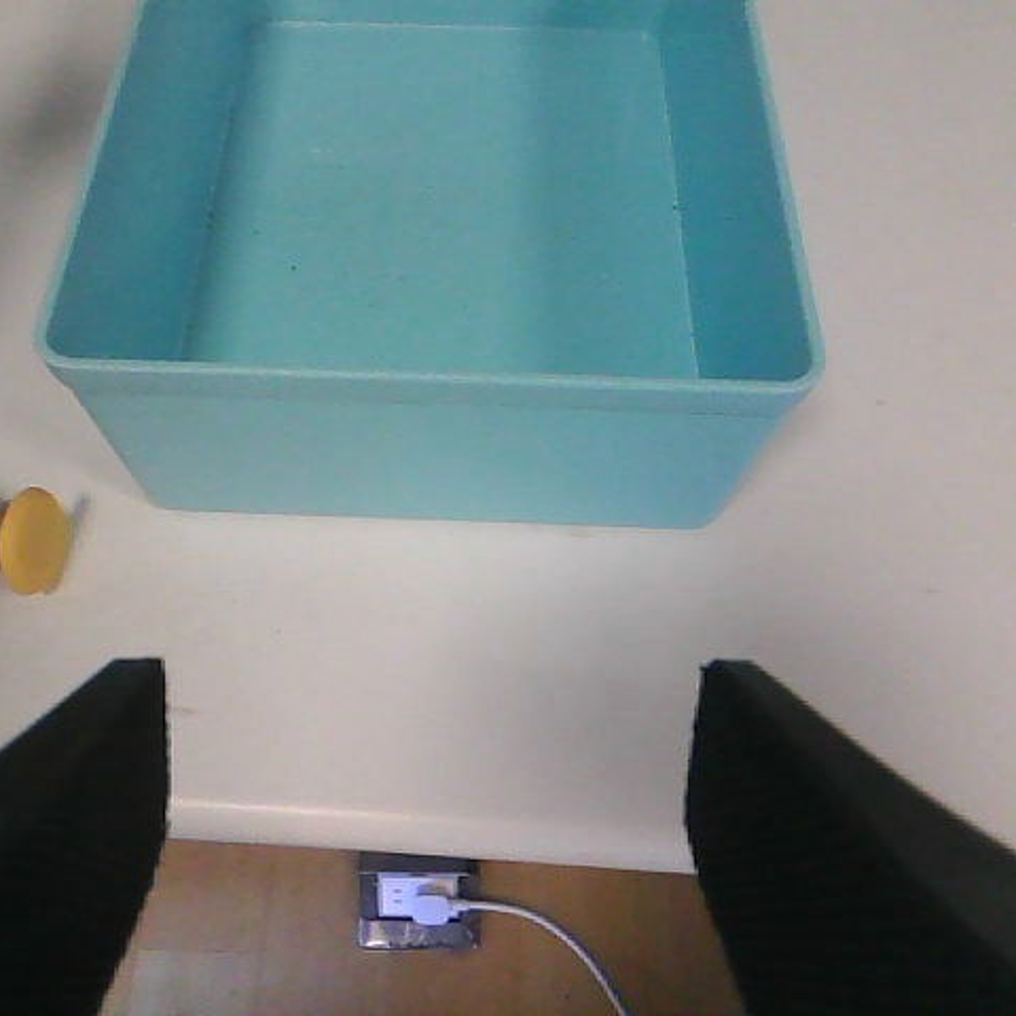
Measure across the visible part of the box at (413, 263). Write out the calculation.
True size ~ 23.4 cm
Edge pixels: (64, 263), (801, 263)
Size in pixels = 801 - 64 = 737 px
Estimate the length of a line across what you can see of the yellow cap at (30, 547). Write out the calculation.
True size ~ 3.7 cm
Edge pixels: (21, 594), (42, 490)
Size in pixels = sqrt((42 - 21)**2 + (594 - 490)**2) = 106 px
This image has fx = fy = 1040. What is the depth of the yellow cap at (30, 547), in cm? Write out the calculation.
Depth = focal length * true size / size in pixels = 1040 * 3.7 / 106 = 36.3 cm
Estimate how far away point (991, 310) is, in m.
0.45
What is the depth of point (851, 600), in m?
0.38
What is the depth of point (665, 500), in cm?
37.3
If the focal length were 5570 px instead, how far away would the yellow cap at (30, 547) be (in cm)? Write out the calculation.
Depth = focal length * true size / size in pixels = 5570 * 3.7 / 106 = 194.4 cm
